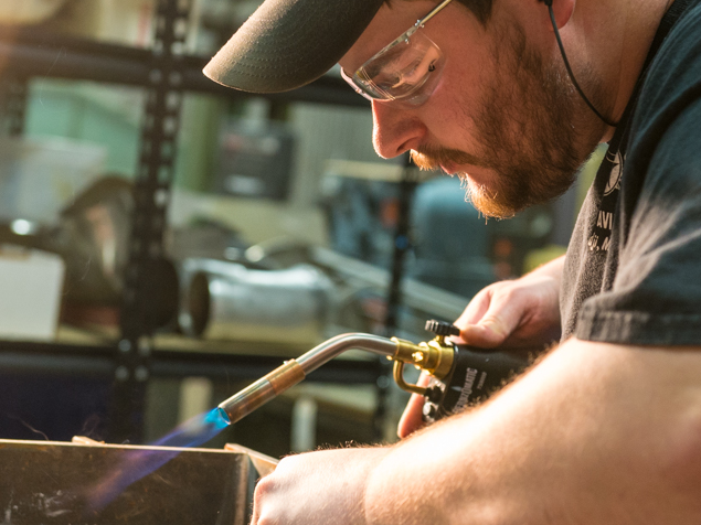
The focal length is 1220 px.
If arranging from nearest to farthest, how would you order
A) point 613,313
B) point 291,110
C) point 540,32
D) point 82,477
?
point 613,313 < point 540,32 < point 82,477 < point 291,110

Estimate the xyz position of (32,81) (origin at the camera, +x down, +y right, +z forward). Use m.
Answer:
(-0.54, -0.94, 3.64)

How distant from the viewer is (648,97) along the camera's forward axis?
2.95 ft

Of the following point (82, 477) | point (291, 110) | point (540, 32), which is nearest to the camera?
point (540, 32)

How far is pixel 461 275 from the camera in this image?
510 centimetres

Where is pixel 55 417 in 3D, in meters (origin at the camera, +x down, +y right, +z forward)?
(0.30, -0.56, 2.36)

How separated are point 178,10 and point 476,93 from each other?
1330mm

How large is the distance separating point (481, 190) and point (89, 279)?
1526 millimetres

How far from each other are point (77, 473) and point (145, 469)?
0.25 ft

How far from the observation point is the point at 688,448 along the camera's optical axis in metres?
0.71

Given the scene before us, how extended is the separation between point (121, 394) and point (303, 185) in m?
5.09

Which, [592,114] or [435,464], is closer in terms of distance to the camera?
[435,464]

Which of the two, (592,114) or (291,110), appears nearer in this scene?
(592,114)

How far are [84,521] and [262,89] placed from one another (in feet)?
1.63

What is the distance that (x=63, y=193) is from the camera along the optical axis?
2947 millimetres

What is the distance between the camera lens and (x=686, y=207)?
2.48 ft

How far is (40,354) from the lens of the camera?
2310mm

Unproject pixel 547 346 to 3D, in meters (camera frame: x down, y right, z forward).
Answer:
(0.09, 0.21, 1.32)

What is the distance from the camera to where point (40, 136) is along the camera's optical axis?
714 cm

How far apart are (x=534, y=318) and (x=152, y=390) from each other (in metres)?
2.41

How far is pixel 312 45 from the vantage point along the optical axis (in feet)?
3.64

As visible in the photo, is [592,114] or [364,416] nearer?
[592,114]

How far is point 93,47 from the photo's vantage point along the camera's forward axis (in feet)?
7.68
